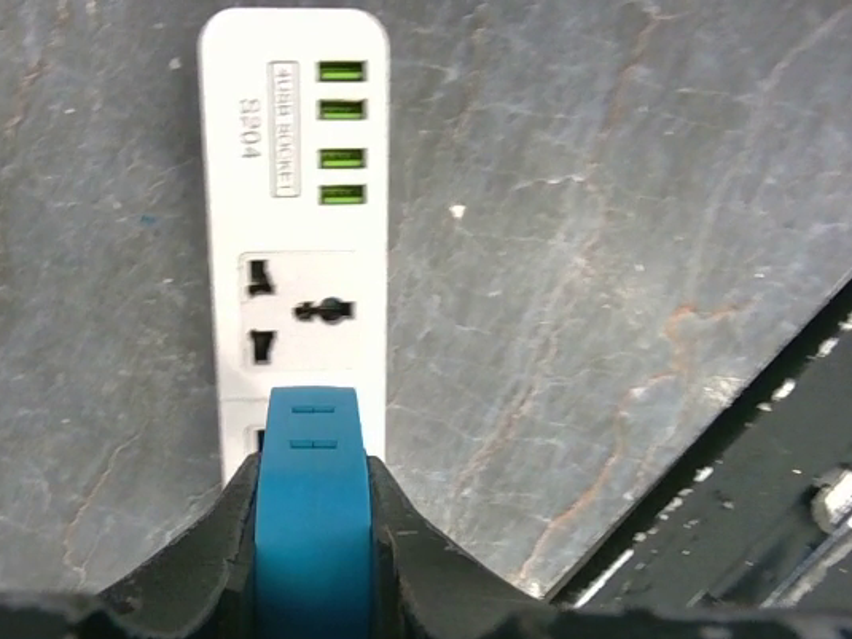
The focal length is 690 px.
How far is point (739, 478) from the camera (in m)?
0.257
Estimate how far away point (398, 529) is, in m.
0.099
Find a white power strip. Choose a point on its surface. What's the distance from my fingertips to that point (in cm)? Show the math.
Where the fingertips would meet: pixel (317, 470), depth: about 14.9 cm
White power strip: pixel (293, 62), depth: about 17.7 cm
Ahead = object depth - fingertip depth = 17.7 - 14.9 = 2.8 cm
Right of the fingertips: about -0.6 cm
Down from the fingertips: about -10.1 cm
Total distance = sqrt(ahead^2 + right^2 + down^2) = sqrt(2.8^2 + (-0.6)^2 + (-10.1)^2) = 10.5 cm
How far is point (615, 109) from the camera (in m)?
0.217
